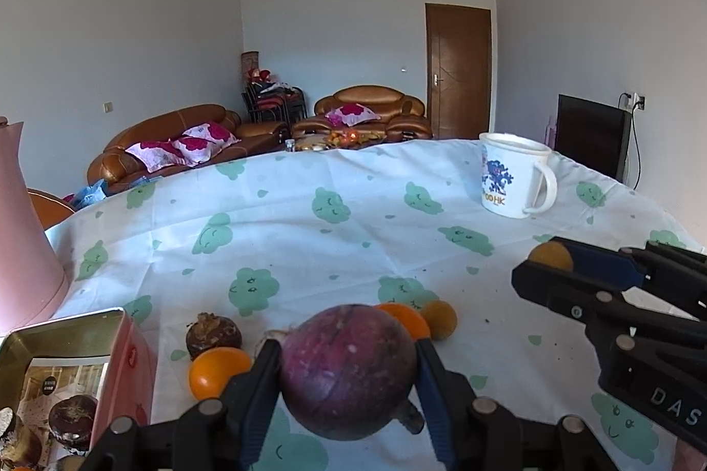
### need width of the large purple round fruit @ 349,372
It measures about 4.6 centimeters.

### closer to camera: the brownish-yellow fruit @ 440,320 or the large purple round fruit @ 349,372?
The large purple round fruit, I think.

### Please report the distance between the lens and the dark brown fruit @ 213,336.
About 18.4 centimeters.

